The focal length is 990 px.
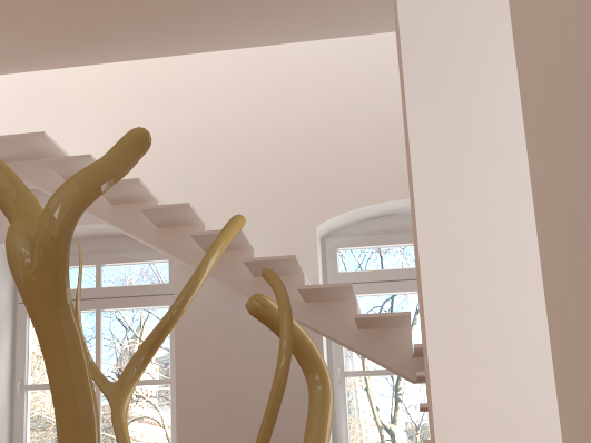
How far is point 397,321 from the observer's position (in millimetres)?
5570

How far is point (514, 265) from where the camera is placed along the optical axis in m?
2.55

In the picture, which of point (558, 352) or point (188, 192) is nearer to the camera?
point (558, 352)

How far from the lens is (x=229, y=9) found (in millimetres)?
5273

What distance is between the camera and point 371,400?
8.46 m

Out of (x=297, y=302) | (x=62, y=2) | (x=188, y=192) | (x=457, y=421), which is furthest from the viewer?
(x=188, y=192)

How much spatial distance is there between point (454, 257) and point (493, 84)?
0.48m

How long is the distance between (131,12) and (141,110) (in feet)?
6.16

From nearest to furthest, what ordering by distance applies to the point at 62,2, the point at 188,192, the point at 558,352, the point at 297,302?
the point at 558,352
the point at 62,2
the point at 297,302
the point at 188,192

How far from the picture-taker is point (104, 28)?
17.7 feet

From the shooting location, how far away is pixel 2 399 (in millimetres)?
6846

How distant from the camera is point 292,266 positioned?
5732 millimetres

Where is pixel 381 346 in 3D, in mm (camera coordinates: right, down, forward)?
(488, 721, 5802)

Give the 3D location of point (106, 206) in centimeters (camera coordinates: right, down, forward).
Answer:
(-120, -9, 620)

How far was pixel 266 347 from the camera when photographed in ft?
21.5

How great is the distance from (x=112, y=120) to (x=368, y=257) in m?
2.79

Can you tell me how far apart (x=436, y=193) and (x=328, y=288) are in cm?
293

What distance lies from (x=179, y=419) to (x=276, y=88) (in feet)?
7.82

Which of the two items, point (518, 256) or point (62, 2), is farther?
point (62, 2)

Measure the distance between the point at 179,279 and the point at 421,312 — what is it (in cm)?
405

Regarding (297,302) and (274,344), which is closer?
(297,302)

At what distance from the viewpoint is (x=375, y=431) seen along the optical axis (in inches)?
331

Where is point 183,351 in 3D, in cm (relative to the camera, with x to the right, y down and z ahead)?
(-75, 87, 660)
